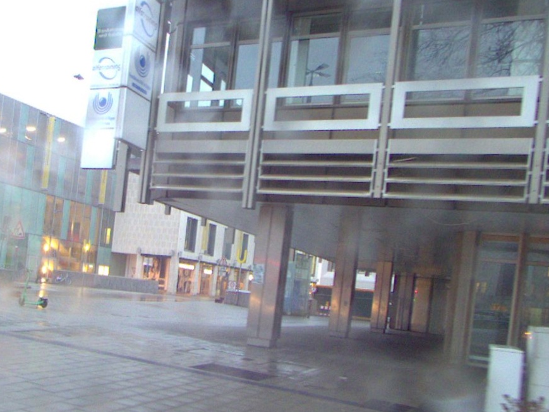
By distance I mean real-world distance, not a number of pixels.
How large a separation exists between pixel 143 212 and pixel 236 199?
64315mm

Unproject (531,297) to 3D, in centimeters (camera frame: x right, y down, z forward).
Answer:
(565, 202, 1495)

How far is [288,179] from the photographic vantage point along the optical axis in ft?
41.0

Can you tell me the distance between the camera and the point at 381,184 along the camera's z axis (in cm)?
1204

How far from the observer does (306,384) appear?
9.61m

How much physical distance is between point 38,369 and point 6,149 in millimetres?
59314

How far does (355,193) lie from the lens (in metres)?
12.2

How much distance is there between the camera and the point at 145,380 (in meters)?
7.96

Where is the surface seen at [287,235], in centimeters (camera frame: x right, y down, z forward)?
(26, 64, 1423)

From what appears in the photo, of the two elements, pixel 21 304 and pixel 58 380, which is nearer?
pixel 58 380

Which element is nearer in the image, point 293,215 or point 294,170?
point 294,170

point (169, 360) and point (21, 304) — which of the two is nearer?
point (169, 360)

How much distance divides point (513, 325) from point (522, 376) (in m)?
7.87

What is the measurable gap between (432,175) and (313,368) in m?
4.23

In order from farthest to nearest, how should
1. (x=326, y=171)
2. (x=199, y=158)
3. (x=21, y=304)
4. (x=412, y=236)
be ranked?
(x=21, y=304) → (x=412, y=236) → (x=199, y=158) → (x=326, y=171)

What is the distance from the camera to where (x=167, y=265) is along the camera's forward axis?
77900mm

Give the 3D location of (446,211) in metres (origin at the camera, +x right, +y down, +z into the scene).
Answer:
(3.26, 0.15, 12.96)

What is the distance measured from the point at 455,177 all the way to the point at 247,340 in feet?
19.7

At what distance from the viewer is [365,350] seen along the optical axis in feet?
52.7

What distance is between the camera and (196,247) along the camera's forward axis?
255ft

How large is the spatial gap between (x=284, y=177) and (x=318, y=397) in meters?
5.27

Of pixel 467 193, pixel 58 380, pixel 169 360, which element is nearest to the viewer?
pixel 58 380

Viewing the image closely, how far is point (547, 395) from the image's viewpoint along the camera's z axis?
740 centimetres
